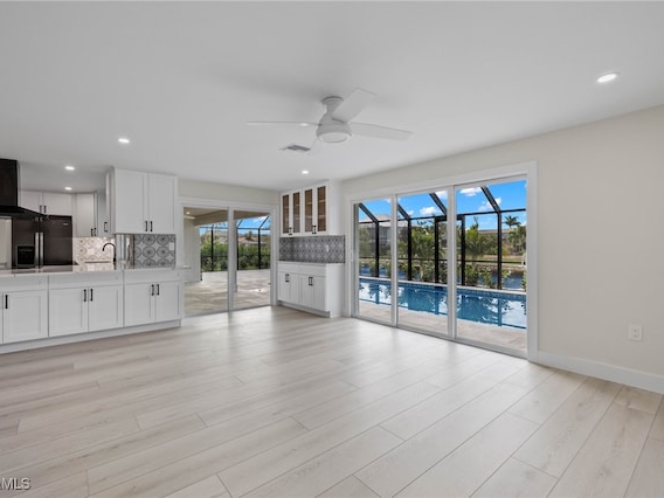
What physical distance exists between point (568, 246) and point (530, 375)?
131 centimetres

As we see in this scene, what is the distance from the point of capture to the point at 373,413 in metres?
2.32

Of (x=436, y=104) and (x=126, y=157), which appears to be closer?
(x=436, y=104)

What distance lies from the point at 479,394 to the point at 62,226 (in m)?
6.81

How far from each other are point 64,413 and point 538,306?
4.30m

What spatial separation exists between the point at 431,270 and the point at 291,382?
2778 mm

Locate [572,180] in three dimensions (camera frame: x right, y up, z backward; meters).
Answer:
(2.32, 0.66, -3.15)

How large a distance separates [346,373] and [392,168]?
120 inches

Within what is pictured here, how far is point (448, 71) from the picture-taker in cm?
213

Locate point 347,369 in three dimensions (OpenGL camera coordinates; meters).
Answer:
(0.15, -1.19, -3.12)

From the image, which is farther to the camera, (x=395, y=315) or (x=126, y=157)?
(x=395, y=315)

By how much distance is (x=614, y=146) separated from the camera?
2.91m

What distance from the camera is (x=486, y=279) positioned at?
4402 millimetres

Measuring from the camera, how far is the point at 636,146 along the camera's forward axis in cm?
280

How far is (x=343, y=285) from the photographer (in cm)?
561

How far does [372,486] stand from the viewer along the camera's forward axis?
1.62 m

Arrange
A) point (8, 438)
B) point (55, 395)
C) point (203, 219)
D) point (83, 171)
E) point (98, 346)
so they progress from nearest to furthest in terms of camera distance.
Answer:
point (8, 438)
point (55, 395)
point (98, 346)
point (83, 171)
point (203, 219)

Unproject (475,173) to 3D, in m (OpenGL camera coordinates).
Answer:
(1.70, 0.90, -3.84)

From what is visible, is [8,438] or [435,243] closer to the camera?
[8,438]

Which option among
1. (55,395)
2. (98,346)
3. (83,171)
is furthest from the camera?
(83,171)

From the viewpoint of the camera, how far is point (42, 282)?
3785mm

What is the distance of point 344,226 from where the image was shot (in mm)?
5586

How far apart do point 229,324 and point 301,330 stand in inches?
46.4
